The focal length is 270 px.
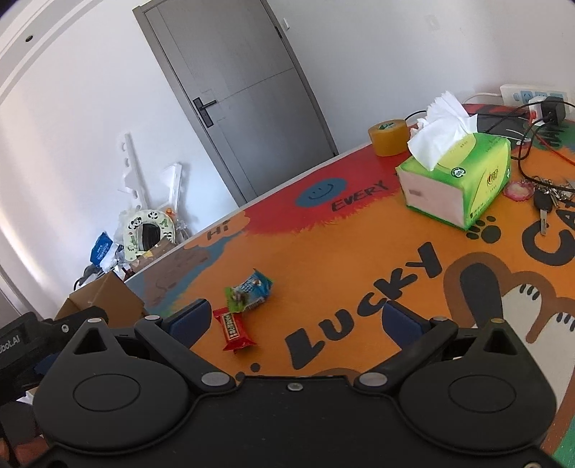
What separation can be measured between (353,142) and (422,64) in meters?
0.942

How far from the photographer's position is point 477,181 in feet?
0.712

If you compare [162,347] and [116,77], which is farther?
[116,77]

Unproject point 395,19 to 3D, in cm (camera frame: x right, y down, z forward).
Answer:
(33.3, -72.0, 62.8)

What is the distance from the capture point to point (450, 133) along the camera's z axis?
25.0 centimetres

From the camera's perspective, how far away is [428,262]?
23.9 centimetres

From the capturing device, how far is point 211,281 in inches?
15.02

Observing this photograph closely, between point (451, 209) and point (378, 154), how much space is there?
27.5 cm

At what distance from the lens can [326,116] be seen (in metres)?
1.806

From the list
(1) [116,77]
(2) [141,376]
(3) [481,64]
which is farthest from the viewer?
(1) [116,77]

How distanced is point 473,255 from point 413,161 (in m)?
0.123

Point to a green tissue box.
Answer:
(464, 180)

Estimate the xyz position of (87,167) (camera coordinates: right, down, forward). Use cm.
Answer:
(-154.8, -51.2, 150.7)

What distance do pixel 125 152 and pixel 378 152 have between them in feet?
5.862

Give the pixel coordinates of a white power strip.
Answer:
(532, 95)

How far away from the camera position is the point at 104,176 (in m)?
1.578

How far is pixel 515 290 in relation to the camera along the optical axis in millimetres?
165

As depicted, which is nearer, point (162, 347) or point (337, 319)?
point (162, 347)

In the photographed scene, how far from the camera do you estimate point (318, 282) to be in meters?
0.286
